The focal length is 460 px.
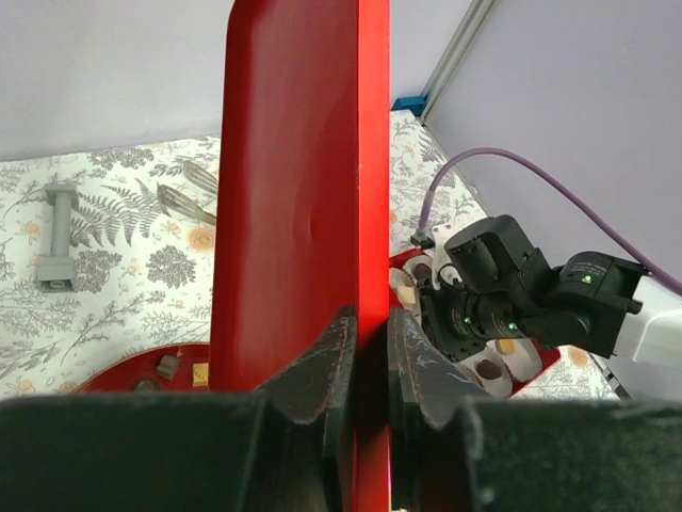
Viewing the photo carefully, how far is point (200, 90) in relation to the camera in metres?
0.68

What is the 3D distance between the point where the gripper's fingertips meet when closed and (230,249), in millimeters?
155

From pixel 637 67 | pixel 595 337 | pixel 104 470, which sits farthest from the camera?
pixel 637 67

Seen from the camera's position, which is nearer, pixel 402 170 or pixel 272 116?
pixel 272 116

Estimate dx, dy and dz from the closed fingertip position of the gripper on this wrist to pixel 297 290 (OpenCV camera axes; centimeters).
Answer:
(-2.8, -0.7, 3.1)

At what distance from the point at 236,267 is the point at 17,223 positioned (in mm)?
447

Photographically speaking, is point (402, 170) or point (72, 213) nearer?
point (72, 213)

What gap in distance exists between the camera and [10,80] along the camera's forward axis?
0.54 m

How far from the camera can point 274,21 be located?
0.23m

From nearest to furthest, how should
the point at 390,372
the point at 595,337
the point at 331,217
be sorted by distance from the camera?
the point at 390,372 < the point at 331,217 < the point at 595,337

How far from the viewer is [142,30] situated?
22.02 inches

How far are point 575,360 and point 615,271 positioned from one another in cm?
43.6

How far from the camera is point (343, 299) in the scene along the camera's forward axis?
13.9 centimetres

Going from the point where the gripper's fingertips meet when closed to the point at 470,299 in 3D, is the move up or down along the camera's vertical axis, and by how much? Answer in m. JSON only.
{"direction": "down", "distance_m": 0.024}

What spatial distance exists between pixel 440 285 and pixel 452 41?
57.0cm

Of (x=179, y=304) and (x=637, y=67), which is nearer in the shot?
(x=179, y=304)

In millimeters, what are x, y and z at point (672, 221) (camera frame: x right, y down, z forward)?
(509, -53, 653)

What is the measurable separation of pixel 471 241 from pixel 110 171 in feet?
1.67

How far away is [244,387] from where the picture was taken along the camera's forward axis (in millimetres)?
246

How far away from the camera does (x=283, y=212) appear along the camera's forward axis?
0.20 m

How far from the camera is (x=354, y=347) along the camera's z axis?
105 mm

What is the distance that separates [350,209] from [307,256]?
42 millimetres

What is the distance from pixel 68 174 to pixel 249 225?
1.643ft

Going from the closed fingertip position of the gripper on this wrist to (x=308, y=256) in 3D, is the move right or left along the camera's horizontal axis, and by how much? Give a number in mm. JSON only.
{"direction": "left", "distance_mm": 23}

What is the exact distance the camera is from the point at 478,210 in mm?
855

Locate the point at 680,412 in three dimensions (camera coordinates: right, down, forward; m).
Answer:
(0.025, 0.012, 0.032)

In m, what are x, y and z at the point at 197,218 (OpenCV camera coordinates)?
(-0.197, -0.053, 0.659)
